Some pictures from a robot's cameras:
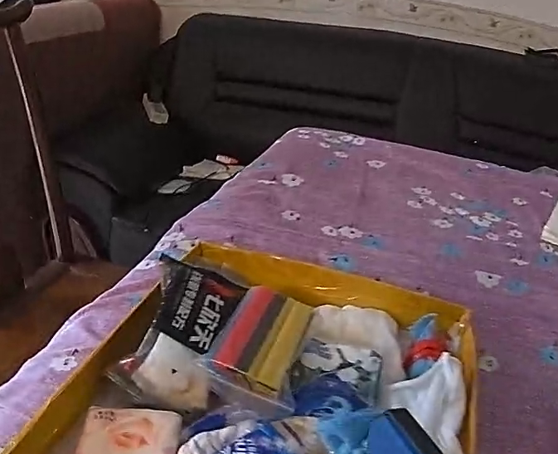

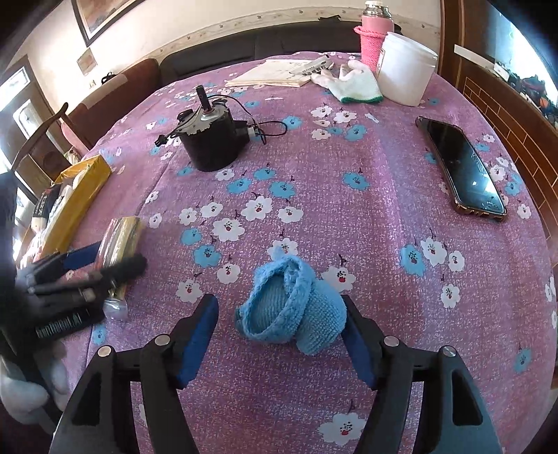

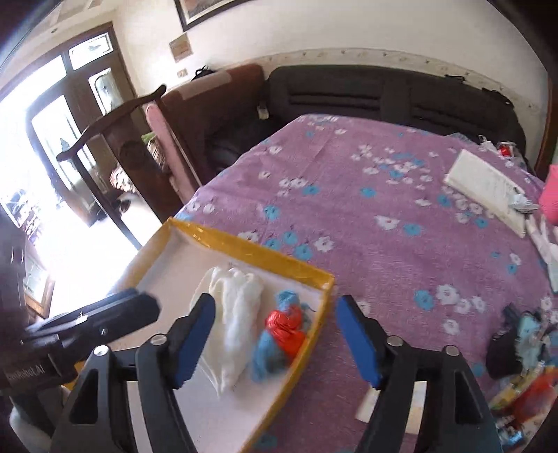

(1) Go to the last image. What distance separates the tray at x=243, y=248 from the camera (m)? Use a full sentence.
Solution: The depth of the tray at x=243, y=248 is 0.22 m.
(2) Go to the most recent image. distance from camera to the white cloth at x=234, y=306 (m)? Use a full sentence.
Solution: The white cloth at x=234, y=306 lies at roughly 0.19 m from the camera.
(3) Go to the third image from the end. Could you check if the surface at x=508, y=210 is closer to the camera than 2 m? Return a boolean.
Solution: True
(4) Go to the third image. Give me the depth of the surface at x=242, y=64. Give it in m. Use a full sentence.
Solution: The surface at x=242, y=64 appears at a camera distance of 1.38 m.
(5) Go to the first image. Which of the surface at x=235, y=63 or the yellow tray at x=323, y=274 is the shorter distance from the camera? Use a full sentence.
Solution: Between the surface at x=235, y=63 and the yellow tray at x=323, y=274, the lens is nearest to the yellow tray at x=323, y=274.
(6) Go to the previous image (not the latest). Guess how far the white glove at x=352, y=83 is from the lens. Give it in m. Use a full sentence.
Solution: The estimated depth of the white glove at x=352, y=83 from the camera is 0.23 m.
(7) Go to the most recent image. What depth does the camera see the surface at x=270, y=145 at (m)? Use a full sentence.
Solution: Measured from the camera, the surface at x=270, y=145 is 0.43 m away.
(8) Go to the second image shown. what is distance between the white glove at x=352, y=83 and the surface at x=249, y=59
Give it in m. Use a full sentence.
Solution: The real-world distance between the white glove at x=352, y=83 and the surface at x=249, y=59 is approximately 1.28 m.
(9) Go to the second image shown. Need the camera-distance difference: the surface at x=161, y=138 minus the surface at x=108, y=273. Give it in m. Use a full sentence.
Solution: The front-to-back separation from the surface at x=108, y=273 back to the surface at x=161, y=138 is 0.05 m.
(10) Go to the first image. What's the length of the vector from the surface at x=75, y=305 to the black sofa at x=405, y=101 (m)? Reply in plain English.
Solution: Straight-line distance, the surface at x=75, y=305 to the black sofa at x=405, y=101: 1.18 m.
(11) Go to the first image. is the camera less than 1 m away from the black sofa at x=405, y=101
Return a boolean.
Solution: False
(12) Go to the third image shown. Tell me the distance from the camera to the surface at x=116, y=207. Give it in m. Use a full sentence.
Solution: Seen from the camera, the surface at x=116, y=207 lies at a depth of 2.07 m.
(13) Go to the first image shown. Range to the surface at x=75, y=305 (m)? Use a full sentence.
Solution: The range from the camera to the surface at x=75, y=305 is 0.83 m.
